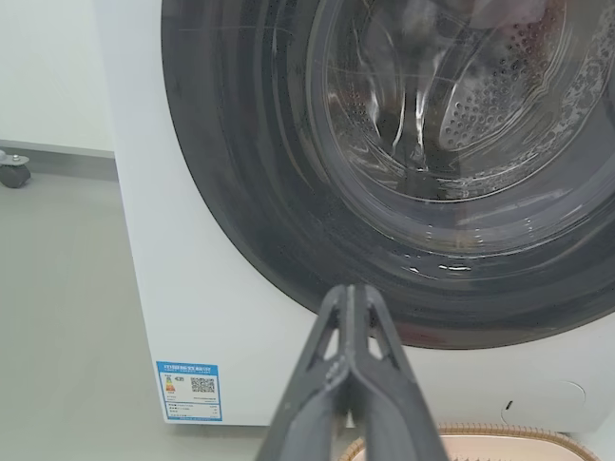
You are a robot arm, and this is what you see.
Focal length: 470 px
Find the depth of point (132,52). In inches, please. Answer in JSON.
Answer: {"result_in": 14.4}
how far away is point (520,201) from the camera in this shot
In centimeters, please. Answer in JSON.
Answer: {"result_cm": 43.9}
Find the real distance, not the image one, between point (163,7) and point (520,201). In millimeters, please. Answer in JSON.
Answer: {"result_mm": 340}
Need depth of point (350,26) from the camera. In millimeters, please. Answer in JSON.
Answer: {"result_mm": 361}
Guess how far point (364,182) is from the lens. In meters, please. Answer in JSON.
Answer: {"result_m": 0.434}
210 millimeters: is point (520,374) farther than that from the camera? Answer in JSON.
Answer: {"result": true}
